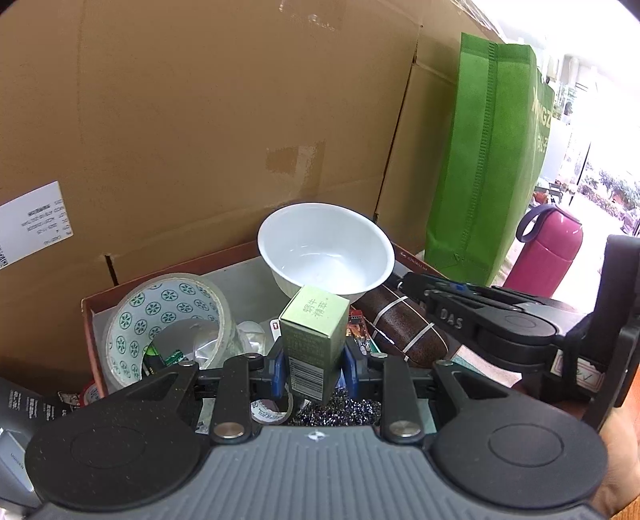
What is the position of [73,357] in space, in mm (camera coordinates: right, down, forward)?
(-211, 75, 186)

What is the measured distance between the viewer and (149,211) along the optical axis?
186 millimetres

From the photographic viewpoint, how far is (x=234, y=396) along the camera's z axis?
7.4 cm

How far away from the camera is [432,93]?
33.8 cm

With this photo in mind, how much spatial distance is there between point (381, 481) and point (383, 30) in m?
0.340

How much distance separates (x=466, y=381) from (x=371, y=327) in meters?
0.189

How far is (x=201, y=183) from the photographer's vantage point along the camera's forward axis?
20.6cm

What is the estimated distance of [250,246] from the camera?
272 millimetres

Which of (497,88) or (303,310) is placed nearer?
(303,310)

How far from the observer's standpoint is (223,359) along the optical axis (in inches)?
6.07

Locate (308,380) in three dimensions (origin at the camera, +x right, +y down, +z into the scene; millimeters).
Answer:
(-4, 49, 129)

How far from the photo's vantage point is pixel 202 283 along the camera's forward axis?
18.0 centimetres

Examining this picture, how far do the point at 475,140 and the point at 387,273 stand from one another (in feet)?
0.785

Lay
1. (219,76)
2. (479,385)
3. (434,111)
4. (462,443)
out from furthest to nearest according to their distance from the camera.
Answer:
(434,111) → (219,76) → (479,385) → (462,443)

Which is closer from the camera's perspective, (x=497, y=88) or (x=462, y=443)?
(x=462, y=443)

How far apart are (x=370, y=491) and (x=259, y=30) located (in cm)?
24.3

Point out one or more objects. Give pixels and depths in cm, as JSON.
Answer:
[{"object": "patterned tape roll", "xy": [168, 316], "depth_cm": 20.4}, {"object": "large cardboard wall", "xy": [220, 132], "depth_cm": 19.1}, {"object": "red-rimmed storage box", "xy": [89, 320], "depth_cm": 16.7}, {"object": "small green carton", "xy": [313, 340], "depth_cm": 10.9}, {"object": "white bowl", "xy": [326, 252], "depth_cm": 30.6}]

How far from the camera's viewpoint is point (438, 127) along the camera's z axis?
0.392 meters
